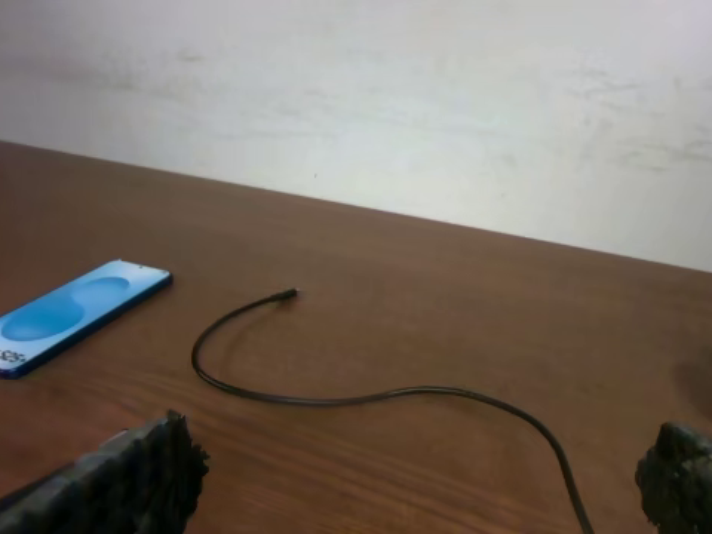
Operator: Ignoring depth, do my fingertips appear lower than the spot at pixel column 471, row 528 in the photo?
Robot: No
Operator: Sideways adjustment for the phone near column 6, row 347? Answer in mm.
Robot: Left by 316 mm
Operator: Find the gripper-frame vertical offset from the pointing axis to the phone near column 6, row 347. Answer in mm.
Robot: Down by 133 mm
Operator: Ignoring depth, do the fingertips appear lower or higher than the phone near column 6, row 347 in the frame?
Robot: Lower
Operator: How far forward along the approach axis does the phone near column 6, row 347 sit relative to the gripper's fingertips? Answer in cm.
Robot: Roughly 23 cm
